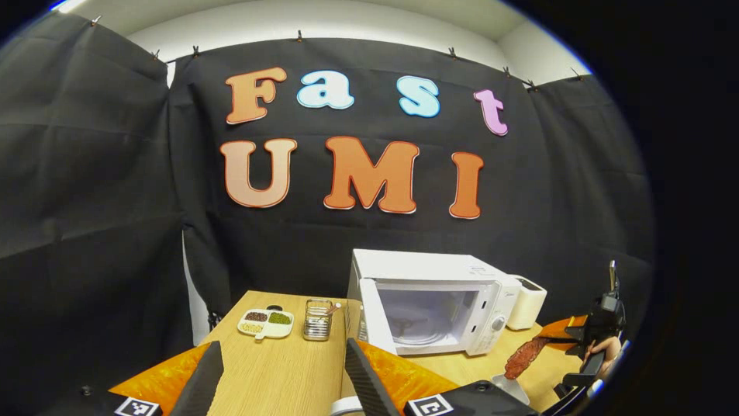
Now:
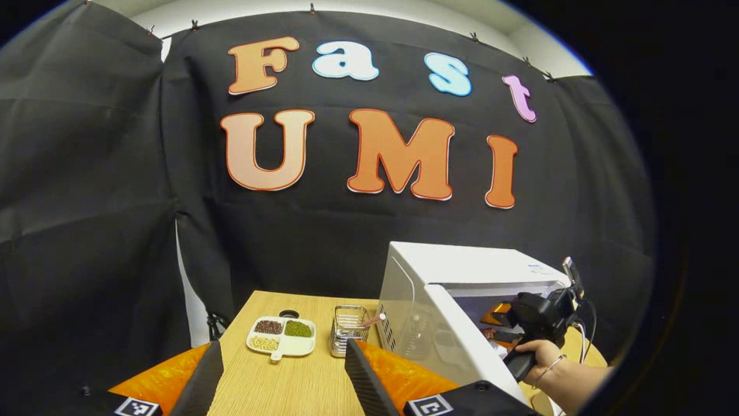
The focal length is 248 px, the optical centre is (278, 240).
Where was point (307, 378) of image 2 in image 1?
[283, 355]
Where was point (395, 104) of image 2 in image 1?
[366, 130]
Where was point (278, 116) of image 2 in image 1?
[267, 144]
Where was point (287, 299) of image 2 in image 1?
[273, 297]
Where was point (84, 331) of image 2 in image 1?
[106, 319]
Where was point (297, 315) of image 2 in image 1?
[280, 309]
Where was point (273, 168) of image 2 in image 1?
[263, 189]
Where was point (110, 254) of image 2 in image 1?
[129, 257]
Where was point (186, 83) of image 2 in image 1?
[190, 109]
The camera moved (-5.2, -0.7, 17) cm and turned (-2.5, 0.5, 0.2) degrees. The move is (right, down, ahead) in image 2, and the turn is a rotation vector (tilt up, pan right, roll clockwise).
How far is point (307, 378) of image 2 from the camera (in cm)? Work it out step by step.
Match in image 1: (283, 355)
Lens distortion: too large to triangulate
Depth by eye ≈ 42.0 cm
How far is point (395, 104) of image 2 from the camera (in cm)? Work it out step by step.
Match in image 1: (366, 130)
Lens distortion: too large to triangulate
Depth by eye ≈ 63.0 cm
